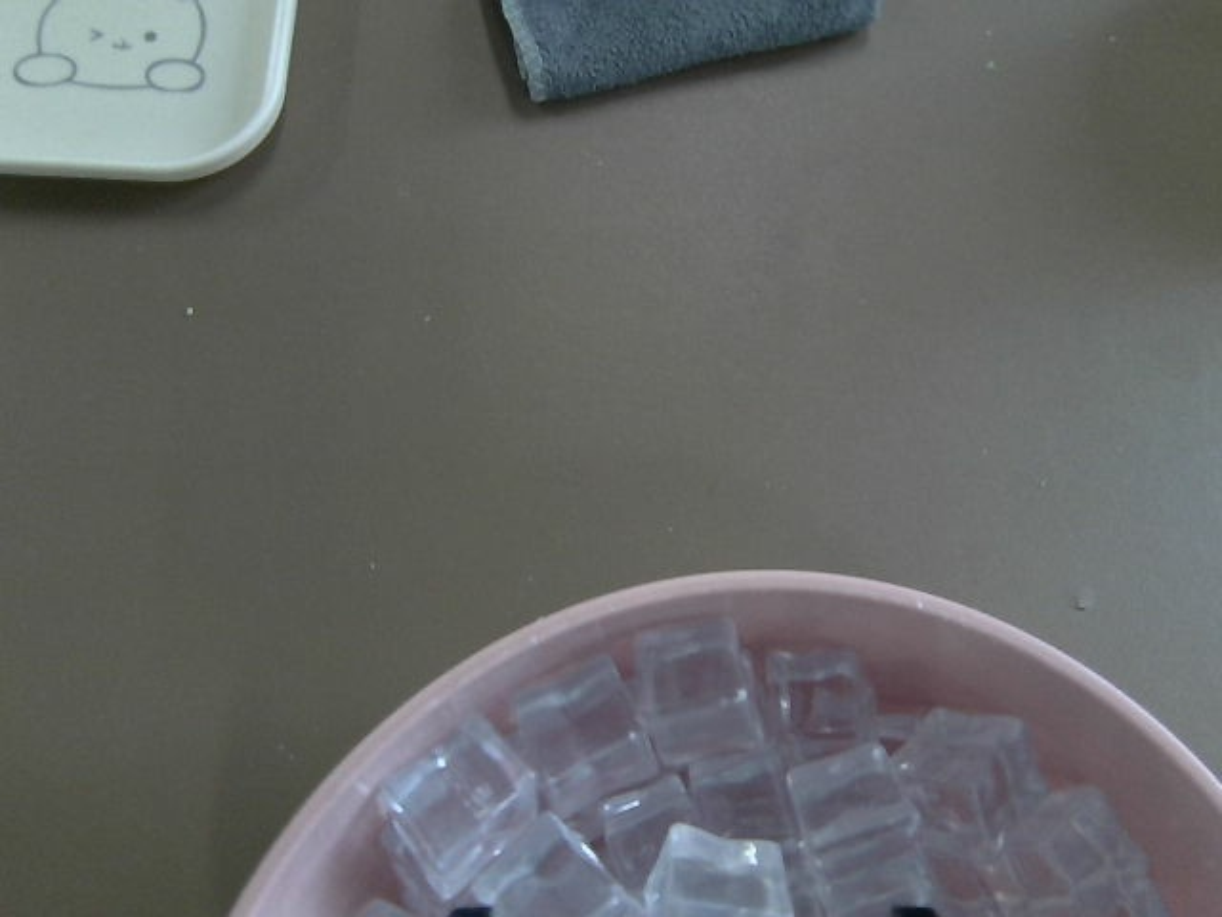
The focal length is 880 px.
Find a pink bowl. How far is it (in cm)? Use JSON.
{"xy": [930, 650], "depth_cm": 17.7}
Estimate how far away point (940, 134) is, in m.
0.278
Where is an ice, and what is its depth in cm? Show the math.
Position in the image: (707, 874)
Edge pixels: (653, 870), (783, 870)
Span in the image = 783 - 653 = 130 px
True span: about 2.4 cm
Depth = focal length * true span / span in the image = 880 * 2.4 / 130 = 16.2 cm
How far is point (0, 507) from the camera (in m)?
0.236
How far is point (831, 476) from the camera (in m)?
0.252
